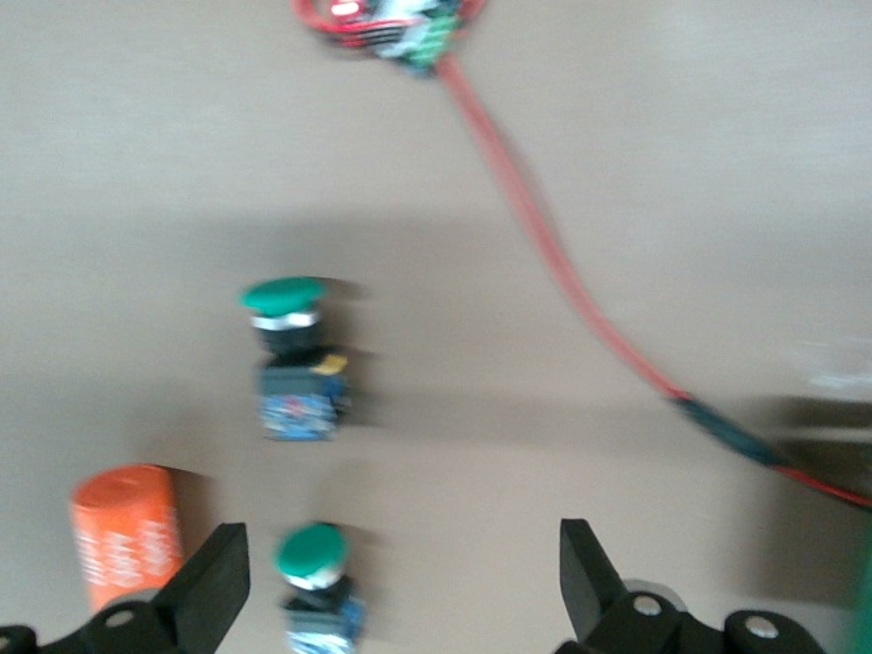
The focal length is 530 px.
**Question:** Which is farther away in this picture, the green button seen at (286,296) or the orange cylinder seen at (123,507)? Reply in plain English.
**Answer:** Between the green button seen at (286,296) and the orange cylinder seen at (123,507), the one lying at greater depth is the orange cylinder.

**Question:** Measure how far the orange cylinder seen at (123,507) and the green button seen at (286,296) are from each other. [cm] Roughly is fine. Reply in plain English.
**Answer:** The segment joining the orange cylinder seen at (123,507) and the green button seen at (286,296) has a length of 15 centimeters.

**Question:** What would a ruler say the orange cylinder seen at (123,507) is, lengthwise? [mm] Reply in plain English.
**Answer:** At its longest, the orange cylinder seen at (123,507) measures roughly 70 millimeters.

